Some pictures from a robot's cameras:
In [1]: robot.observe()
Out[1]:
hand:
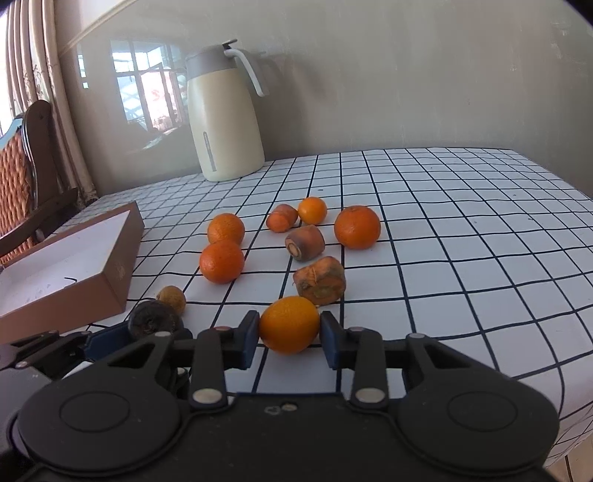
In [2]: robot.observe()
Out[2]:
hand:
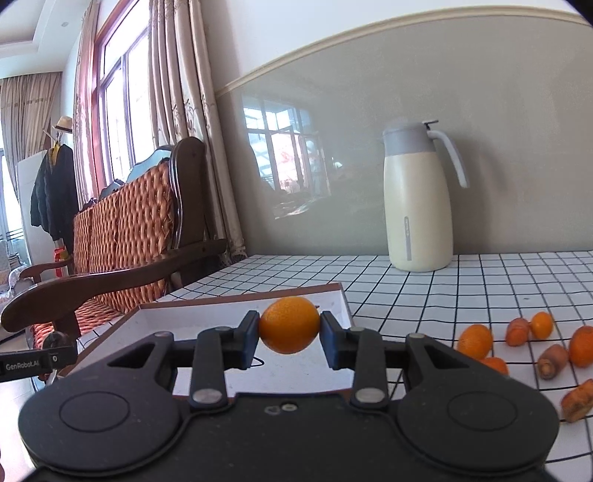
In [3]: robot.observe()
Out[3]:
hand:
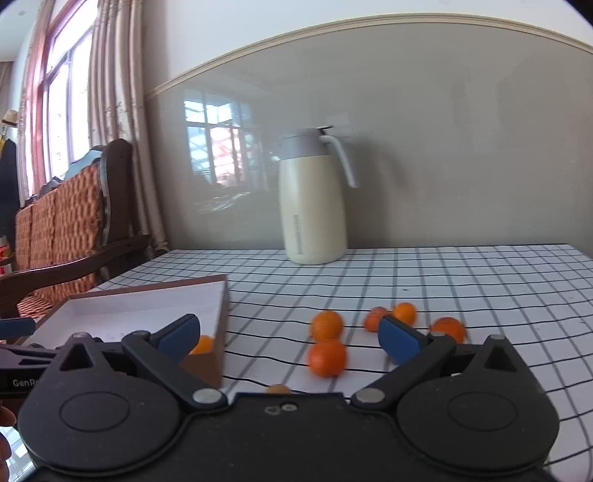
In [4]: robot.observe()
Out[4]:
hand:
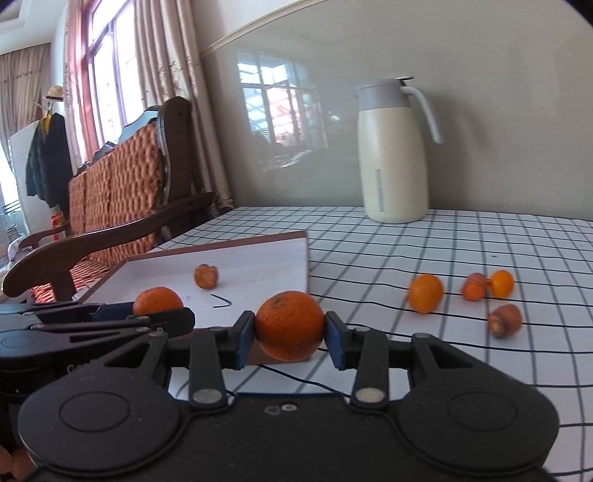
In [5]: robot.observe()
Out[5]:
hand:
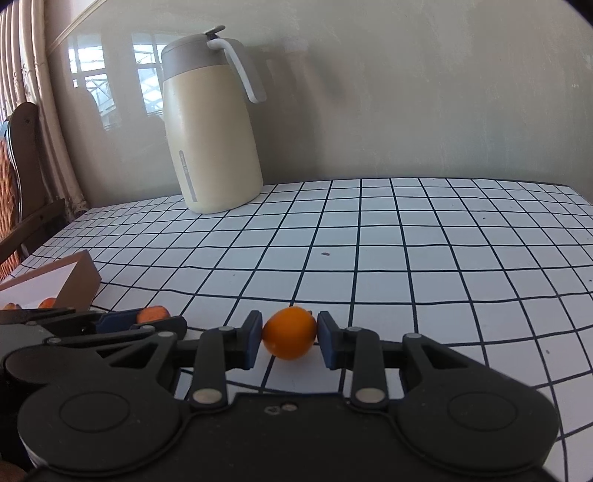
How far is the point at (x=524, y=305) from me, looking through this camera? 159mm
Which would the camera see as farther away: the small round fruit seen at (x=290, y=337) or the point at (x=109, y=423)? the small round fruit seen at (x=290, y=337)
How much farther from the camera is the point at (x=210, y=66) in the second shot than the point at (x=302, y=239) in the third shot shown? 239mm
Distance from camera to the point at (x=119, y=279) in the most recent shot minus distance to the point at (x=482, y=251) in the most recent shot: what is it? 68mm
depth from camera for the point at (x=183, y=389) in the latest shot 146mm
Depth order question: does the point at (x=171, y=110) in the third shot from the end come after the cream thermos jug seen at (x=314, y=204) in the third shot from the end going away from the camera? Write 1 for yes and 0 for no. 1
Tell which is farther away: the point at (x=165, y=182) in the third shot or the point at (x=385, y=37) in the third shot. the point at (x=165, y=182) in the third shot
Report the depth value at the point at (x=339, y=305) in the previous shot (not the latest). 304mm
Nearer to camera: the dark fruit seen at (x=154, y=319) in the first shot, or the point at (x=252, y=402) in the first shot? the point at (x=252, y=402) in the first shot
